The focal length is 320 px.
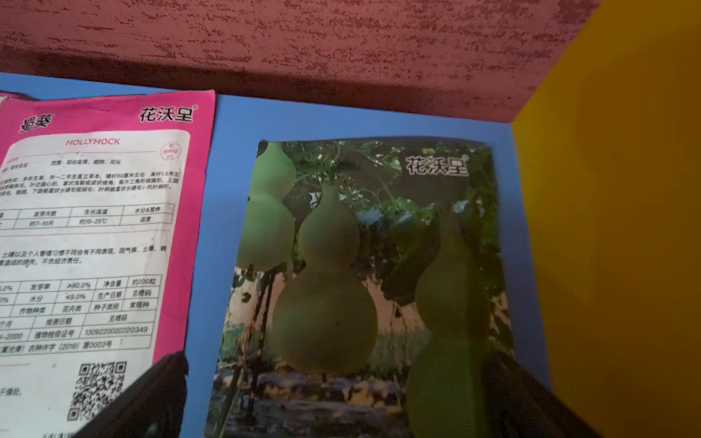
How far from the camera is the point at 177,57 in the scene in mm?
318

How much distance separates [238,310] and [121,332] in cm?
4.3

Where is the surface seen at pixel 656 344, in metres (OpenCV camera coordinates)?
(0.077, 0.029, 0.089)

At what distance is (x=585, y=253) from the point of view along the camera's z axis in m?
0.11

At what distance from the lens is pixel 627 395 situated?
9.6 centimetres

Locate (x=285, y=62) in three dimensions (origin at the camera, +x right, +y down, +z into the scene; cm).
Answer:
(-6.9, -15.4, 31.6)

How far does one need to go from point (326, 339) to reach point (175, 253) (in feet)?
0.23

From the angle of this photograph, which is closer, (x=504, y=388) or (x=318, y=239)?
(x=504, y=388)

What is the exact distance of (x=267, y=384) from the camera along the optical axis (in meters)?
0.12

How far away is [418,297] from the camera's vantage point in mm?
127

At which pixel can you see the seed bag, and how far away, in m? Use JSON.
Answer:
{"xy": [361, 268], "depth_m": 0.131}

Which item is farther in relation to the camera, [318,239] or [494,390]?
[318,239]

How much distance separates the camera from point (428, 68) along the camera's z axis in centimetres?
31.6

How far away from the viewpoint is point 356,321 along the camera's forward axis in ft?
0.40

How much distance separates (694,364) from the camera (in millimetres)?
80

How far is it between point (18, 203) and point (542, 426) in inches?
8.00

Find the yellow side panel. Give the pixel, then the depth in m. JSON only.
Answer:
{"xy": [663, 210], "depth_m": 0.088}

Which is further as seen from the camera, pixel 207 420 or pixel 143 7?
pixel 143 7

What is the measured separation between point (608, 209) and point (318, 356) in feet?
0.35
